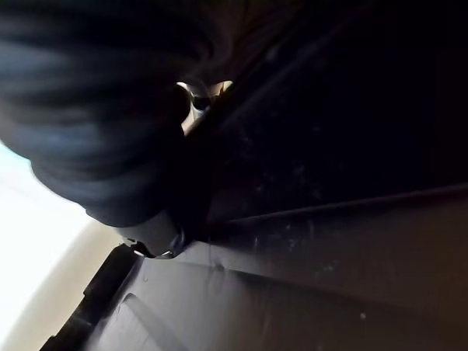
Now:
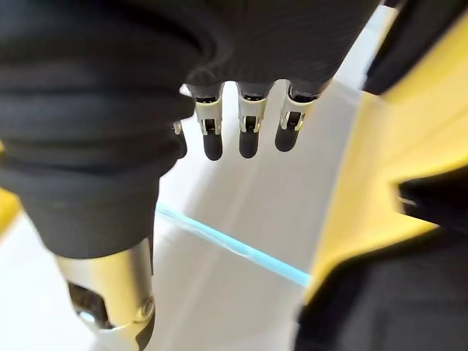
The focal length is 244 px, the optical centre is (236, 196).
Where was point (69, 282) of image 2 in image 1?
on the gripper
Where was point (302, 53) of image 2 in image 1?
on the gripper
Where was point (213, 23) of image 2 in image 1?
on the gripper
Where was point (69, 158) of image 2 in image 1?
on the gripper
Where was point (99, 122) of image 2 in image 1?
on the gripper
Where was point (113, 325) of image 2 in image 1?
on the gripper
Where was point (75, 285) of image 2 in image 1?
on the gripper
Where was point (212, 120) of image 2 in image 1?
moved
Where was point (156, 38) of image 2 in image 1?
on the gripper
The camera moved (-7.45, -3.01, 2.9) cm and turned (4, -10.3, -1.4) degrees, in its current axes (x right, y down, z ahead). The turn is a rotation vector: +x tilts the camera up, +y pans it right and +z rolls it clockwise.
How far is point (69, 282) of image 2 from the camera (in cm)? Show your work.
In image 1: it moves with the camera, so can't triangulate
Depth ≈ 8.9 cm
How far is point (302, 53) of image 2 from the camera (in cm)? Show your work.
In image 1: it moves with the camera, so can't triangulate
Depth ≈ 8.6 cm
